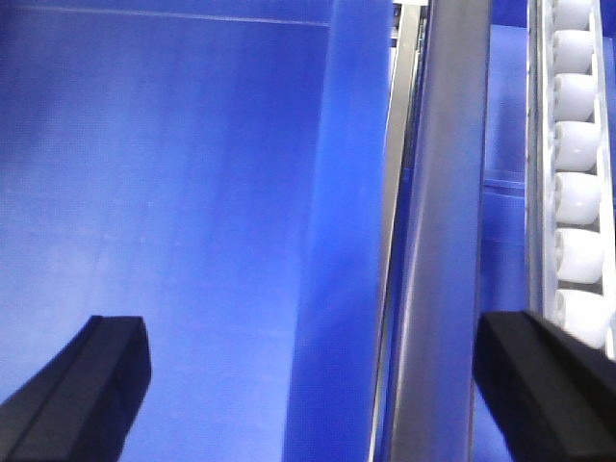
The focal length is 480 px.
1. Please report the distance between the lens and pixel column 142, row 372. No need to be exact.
0.11m or so.
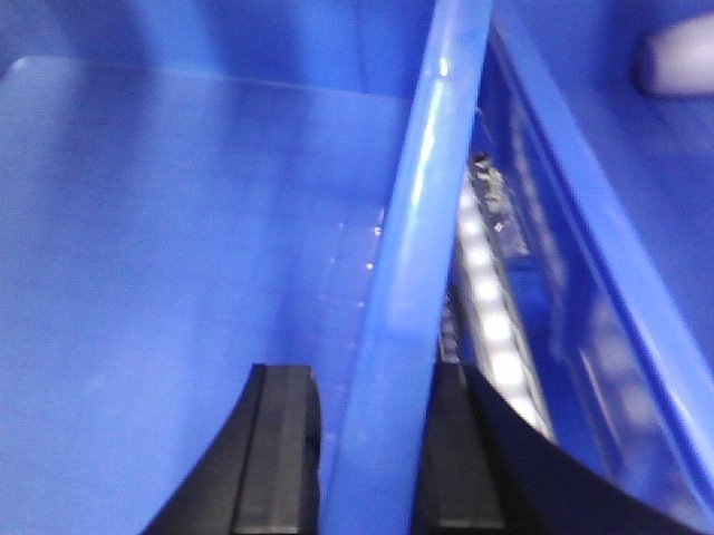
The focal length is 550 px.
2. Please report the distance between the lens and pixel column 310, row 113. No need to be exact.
0.36m or so.
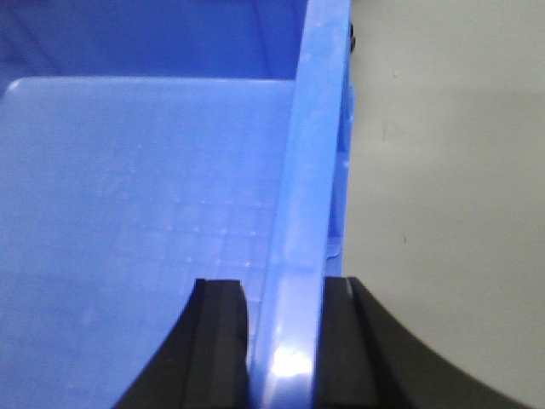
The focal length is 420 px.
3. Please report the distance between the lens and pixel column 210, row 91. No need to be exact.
0.35m or so.
